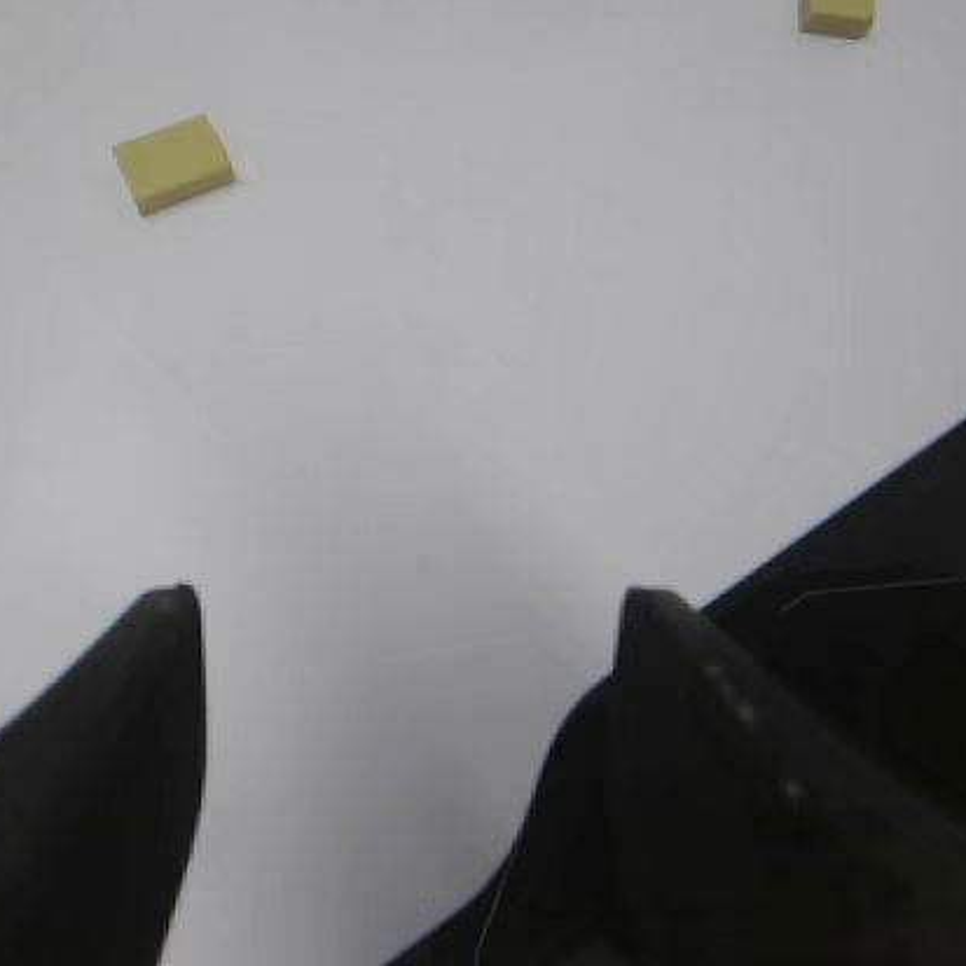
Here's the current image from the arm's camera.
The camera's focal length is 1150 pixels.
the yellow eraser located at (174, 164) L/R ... left
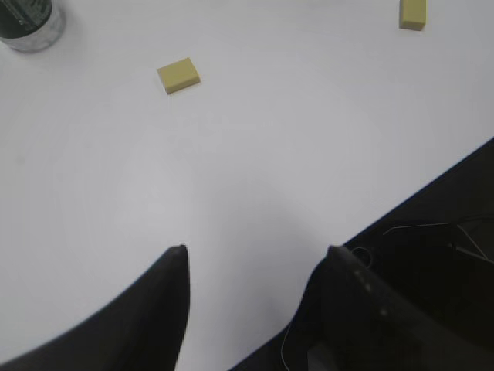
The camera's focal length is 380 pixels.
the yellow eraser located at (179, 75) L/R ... left
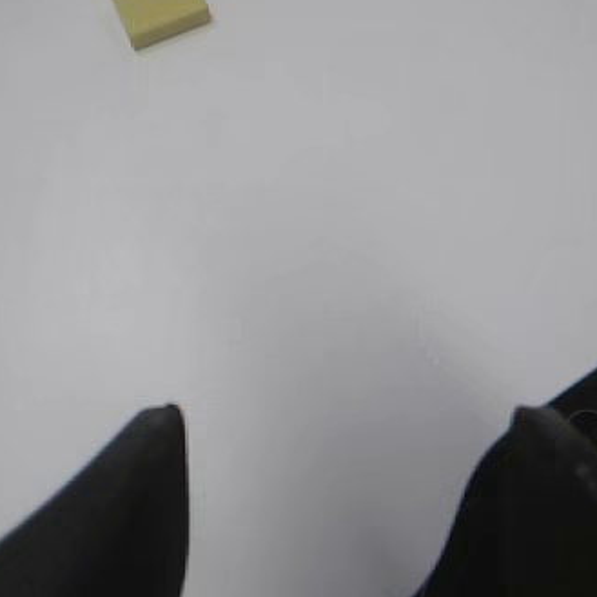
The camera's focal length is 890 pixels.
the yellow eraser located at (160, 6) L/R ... left
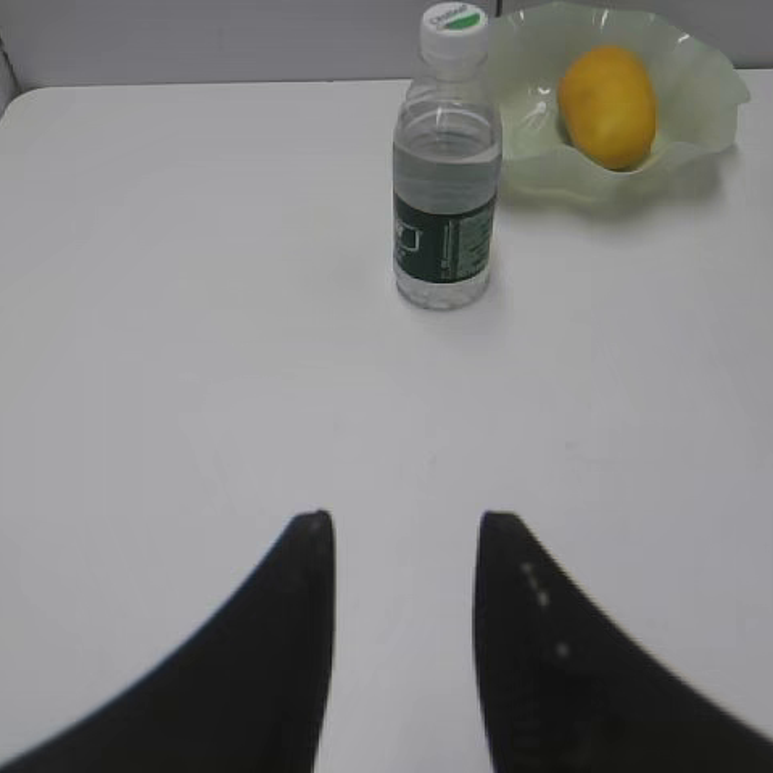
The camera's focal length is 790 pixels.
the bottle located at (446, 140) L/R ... right
